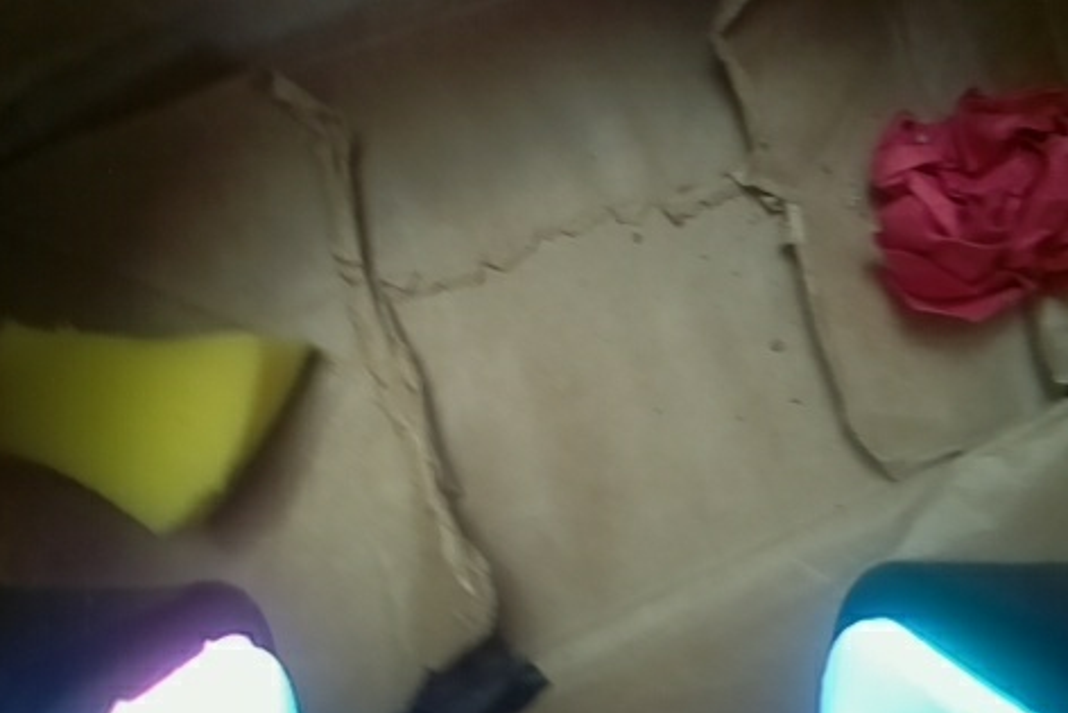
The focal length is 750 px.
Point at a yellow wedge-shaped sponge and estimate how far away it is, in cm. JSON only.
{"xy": [132, 419], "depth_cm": 16.6}
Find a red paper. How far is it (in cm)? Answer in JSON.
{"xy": [1014, 200], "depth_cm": 16.9}
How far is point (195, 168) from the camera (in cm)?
19.9
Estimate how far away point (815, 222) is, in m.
0.204
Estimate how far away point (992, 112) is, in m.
0.182
